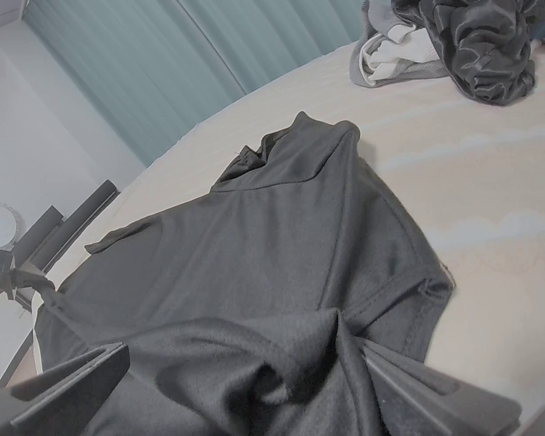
How far is the spot at pixel column 32, row 139 from me, looking through this camera? A rough figure will do. Spell it out.
One hundred forty-three centimetres.
Need depth of the spot at pixel column 124, row 43 from the camera. A rough figure will do. Spell it out.
One hundred thirty-four centimetres.
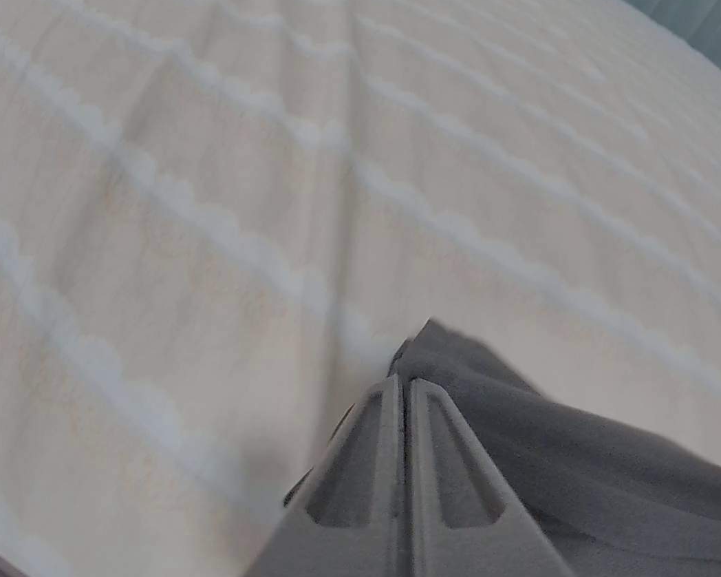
How far is the spot at pixel column 686, row 365 from me, looking through this camera? A rough figure will do. Spell it out.
Seventeen centimetres.
Need depth of the spot at pixel column 484, row 278 from the camera. A rough figure will do. Spell it out.
Seventeen centimetres.
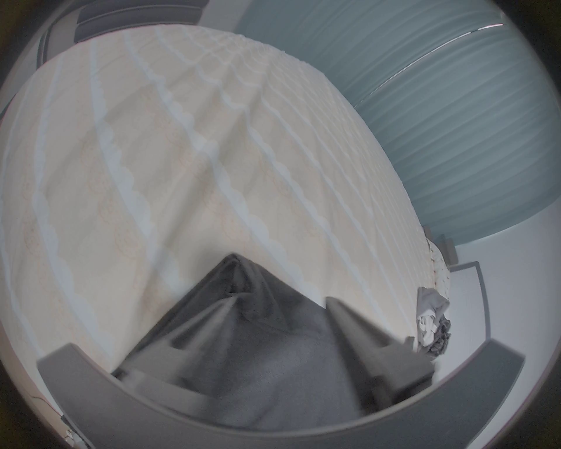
How far is the spot at pixel column 277, row 250 from me, looking through this camera? A rough figure will do. Spell it out.
Fourteen centimetres.
Need depth of the spot at pixel column 280, row 205 from the camera. A rough figure will do. Spell it out.
Sixteen centimetres.
